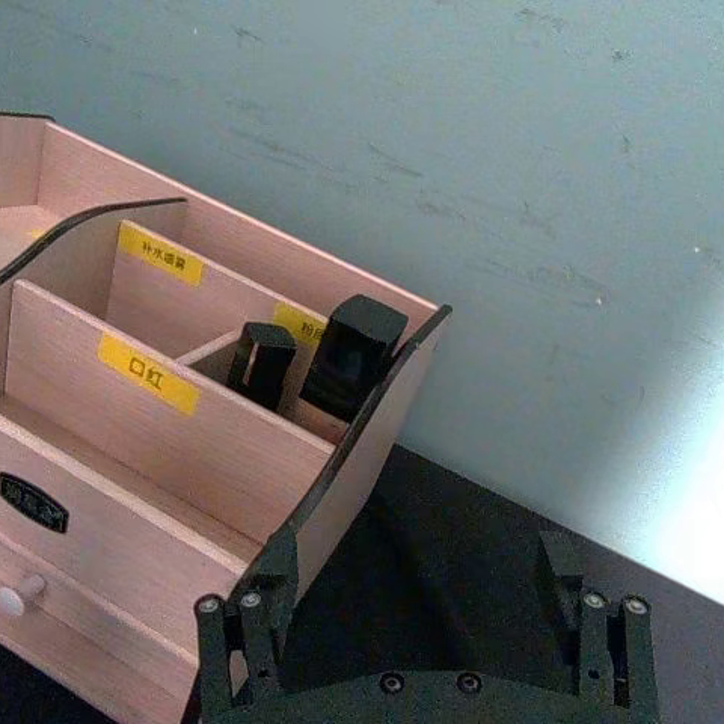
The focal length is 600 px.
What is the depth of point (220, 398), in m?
0.24
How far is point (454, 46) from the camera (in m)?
0.35
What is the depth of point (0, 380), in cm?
27.4
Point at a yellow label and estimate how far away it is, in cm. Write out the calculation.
Location: (130, 362)
Edge pixels: (99, 343), (196, 405)
Span in pixels = √((196 - 99)² + (405 - 343)²) = 115 px
True span ≈ 5.0 cm
Distance from the camera = focal length · true span / span in pixels = 600 · 5.0 / 115 = 26.1 cm
